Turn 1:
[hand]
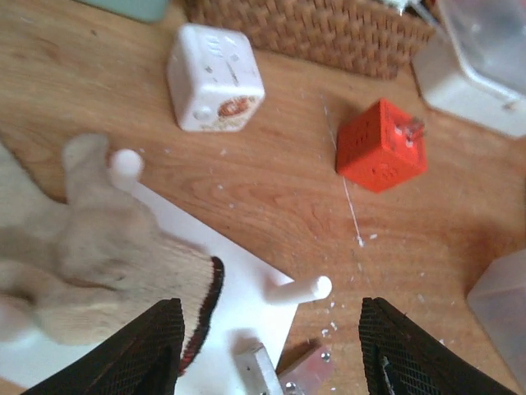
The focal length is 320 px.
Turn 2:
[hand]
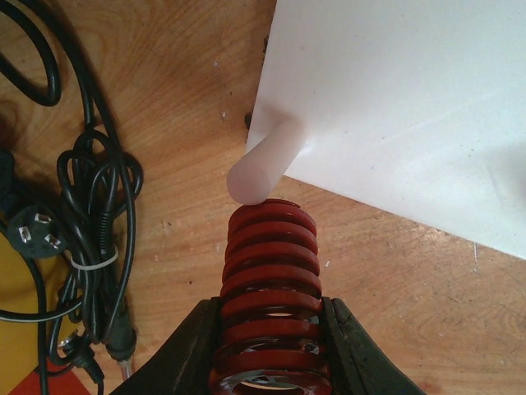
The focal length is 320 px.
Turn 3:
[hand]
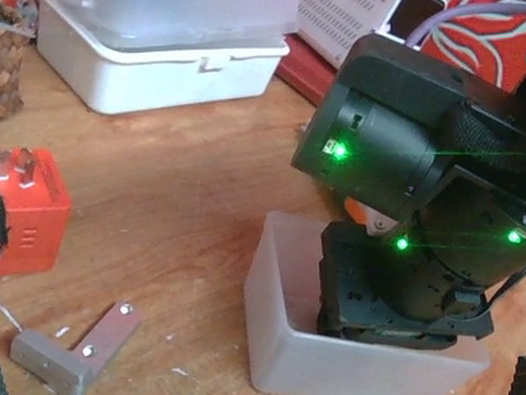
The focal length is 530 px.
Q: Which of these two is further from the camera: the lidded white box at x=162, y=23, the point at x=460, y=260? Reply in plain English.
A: Looks like the lidded white box at x=162, y=23.
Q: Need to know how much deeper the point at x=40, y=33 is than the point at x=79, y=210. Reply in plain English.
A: By about 13.6cm.
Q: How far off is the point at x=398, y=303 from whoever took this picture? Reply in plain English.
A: 29.1cm.
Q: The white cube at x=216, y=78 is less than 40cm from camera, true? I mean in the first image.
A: yes
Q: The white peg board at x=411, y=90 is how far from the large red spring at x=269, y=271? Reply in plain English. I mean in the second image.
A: My estimate is 9.0cm.
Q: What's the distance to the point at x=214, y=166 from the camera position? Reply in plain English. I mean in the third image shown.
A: Estimated at 52.2cm.
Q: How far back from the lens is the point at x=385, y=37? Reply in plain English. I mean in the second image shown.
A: I'd estimate 11.7cm.
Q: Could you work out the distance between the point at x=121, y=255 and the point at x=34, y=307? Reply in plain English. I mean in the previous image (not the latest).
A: roughly 6.9cm
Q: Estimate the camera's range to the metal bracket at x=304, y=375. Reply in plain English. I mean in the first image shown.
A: The depth is 21.9cm.
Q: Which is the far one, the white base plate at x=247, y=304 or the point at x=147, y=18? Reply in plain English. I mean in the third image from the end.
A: The point at x=147, y=18 is the more distant one.
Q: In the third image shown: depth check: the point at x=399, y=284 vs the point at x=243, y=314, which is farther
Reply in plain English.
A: The point at x=243, y=314 is deeper.
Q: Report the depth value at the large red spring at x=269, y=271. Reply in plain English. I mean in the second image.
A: The large red spring at x=269, y=271 sits about 8.4cm away.
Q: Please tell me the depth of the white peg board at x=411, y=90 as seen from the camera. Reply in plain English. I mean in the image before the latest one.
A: The depth is 12.2cm.
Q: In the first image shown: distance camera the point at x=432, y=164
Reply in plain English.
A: Depth: 40.9cm.
